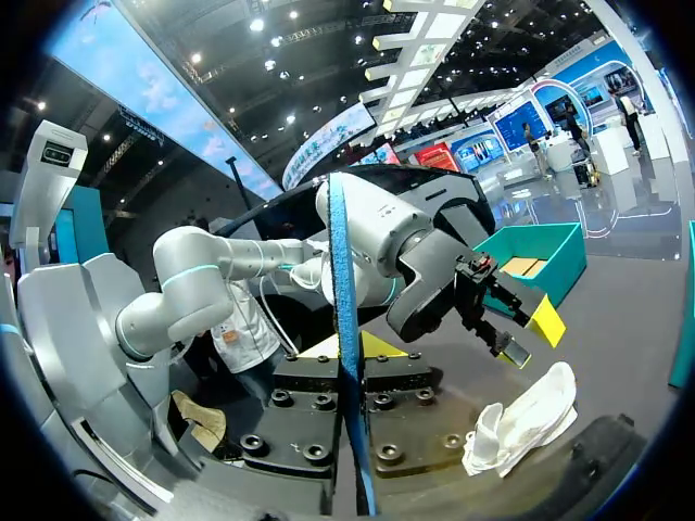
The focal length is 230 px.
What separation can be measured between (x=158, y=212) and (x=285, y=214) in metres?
5.574

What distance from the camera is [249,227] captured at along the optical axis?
263.3 centimetres

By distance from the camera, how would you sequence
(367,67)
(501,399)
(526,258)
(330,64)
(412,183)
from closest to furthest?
(501,399)
(526,258)
(412,183)
(330,64)
(367,67)

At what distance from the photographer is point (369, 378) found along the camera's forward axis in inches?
3.00

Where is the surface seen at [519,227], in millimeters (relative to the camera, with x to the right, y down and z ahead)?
(602, -83, 669)

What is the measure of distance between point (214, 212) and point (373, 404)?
685.9 cm

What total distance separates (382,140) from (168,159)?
6330mm

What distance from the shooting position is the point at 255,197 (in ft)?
20.555

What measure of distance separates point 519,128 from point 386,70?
439.0 centimetres

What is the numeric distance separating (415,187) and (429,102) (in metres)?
5.914

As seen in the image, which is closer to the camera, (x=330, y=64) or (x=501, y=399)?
(x=501, y=399)

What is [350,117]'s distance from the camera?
19.054ft

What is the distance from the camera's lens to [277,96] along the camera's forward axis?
15.006ft

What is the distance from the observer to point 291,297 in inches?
102.34

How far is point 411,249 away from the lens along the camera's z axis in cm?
24.3

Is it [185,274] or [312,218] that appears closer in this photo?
[185,274]

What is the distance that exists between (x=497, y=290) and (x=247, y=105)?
20.343ft

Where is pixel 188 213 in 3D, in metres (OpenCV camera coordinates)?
(-4.737, -1.074, 5.373)

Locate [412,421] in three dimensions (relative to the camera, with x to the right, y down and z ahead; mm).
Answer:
(19, 55, 57)

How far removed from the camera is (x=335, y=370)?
0.079 meters

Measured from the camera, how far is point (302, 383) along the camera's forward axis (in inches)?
2.95

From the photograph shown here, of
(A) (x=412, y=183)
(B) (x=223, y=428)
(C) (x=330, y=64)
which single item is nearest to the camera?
(B) (x=223, y=428)

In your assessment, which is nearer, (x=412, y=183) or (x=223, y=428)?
(x=223, y=428)
